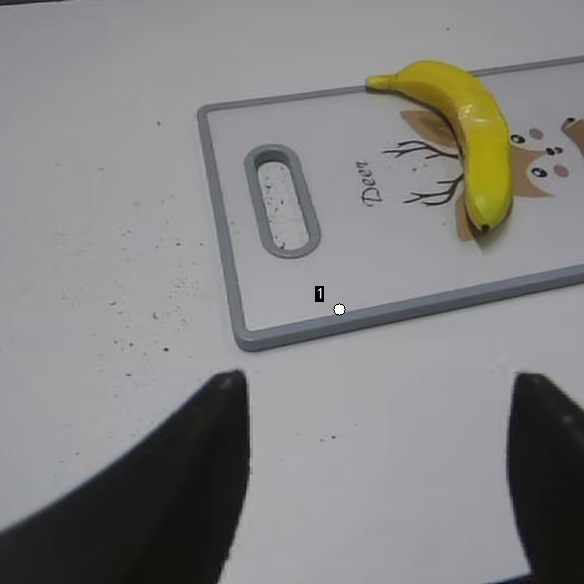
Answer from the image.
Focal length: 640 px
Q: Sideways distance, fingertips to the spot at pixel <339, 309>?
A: 0.022 m to the left
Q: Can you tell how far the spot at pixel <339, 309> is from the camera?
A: about 0.407 m
